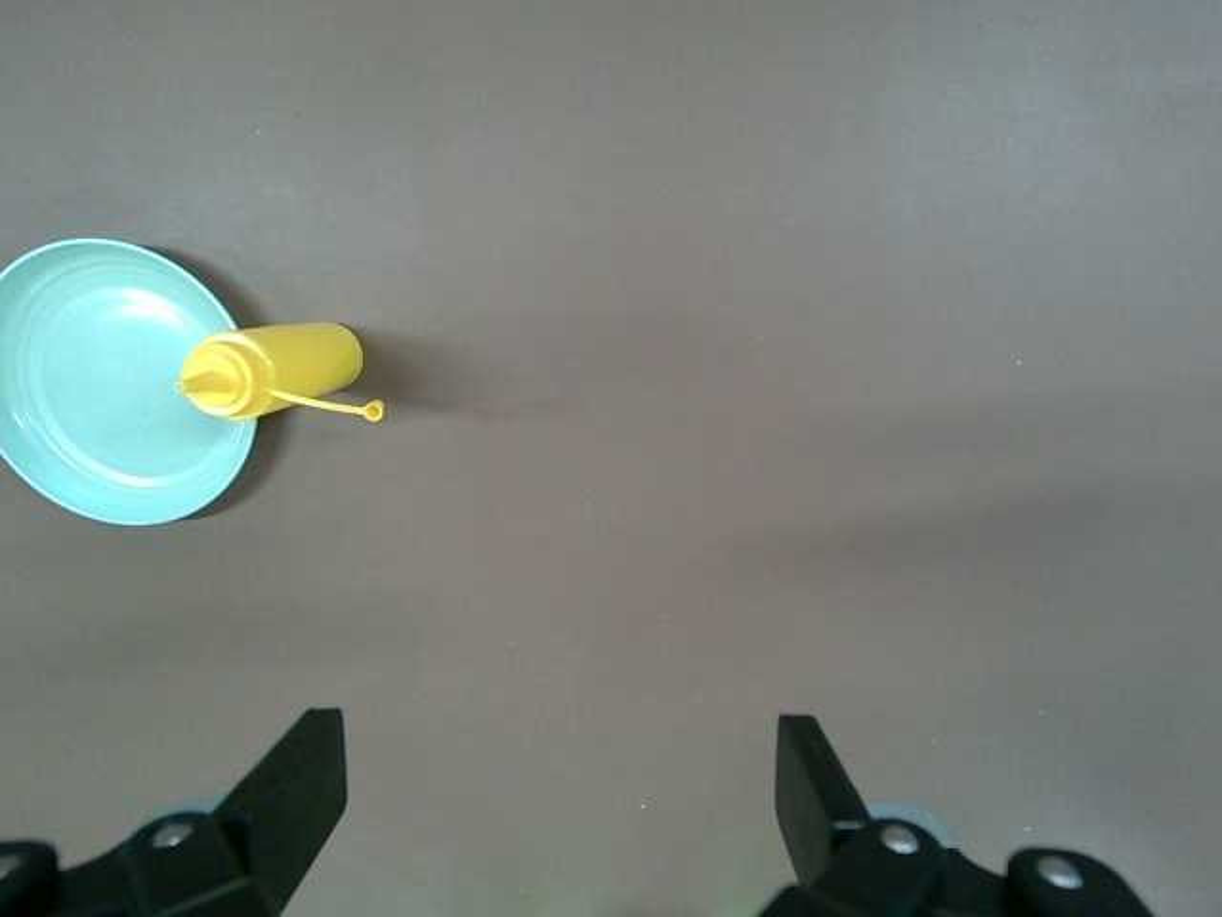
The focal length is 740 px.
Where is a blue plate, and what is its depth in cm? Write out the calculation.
Location: (104, 319)
Edges: (127, 243), (127, 524)
Apparent size = 524 − 243 = 281 px
Real size ≈ 19.7 cm
Depth = focal length × real size ÷ apparent size = 740 × 19.7 ÷ 281 = 51.9 cm
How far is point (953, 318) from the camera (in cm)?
51.2
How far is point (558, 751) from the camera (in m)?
0.596
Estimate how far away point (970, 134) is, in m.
0.485
